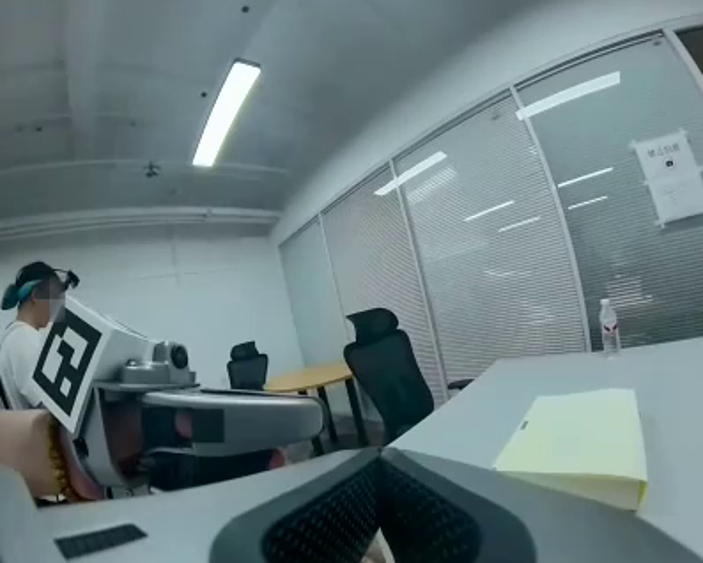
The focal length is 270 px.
How much more remote from the camera is the spot at pixel (188,234) than the spot at pixel (365,369)? Answer in meters.
2.16 m
How much distance separates the camera from the spot at pixel (615,300)? Answer in meters.
1.06 m
Estimate depth: the spot at pixel (436,195). Answer in meters.
1.94 m
Depth reading at the spot at pixel (238,377)? Answer in meters.
2.63 m
Compute the norm of the vector from the spot at pixel (417,271) to the spot at pixel (445,101). Answer in meters.
1.35 m
Tell me how far into the scene the spot at pixel (417,271) sits, measured from the camera. Answer in meters.
2.10 m
How much distance separates the camera from the spot at pixel (445,101)? Answer in meters.
1.83 m
The spot at pixel (188,234) is how far from the spot at pixel (436,195)? Answer in meters.
3.12 m
